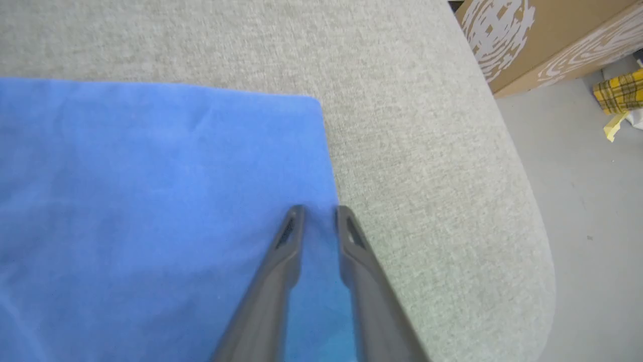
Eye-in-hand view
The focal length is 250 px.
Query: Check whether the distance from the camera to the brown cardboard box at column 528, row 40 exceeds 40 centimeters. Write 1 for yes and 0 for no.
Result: 1
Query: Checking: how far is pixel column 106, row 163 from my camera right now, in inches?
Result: It's roughly 3.4 inches from the lens.
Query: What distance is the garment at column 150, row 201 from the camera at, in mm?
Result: Roughly 88 millimeters.
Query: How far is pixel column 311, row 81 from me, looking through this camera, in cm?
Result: The camera is 12.0 centimeters from pixel column 311, row 81.
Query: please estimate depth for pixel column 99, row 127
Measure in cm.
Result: The camera is 8.7 centimeters from pixel column 99, row 127.
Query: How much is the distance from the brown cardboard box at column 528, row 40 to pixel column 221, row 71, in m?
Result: Approximately 0.641 meters.
